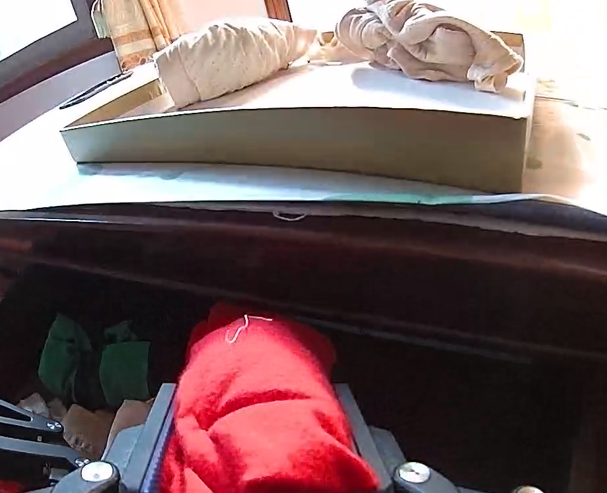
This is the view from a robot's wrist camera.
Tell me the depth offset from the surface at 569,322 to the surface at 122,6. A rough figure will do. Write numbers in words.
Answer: eighty-eight centimetres
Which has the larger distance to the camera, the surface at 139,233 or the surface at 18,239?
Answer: the surface at 18,239
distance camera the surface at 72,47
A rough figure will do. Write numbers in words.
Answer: one hundred thirteen centimetres
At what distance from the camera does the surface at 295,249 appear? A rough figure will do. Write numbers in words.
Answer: fifteen centimetres
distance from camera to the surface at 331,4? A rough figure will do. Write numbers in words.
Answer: one hundred fifteen centimetres
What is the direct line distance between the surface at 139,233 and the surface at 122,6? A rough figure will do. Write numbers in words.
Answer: one hundred nineteen centimetres
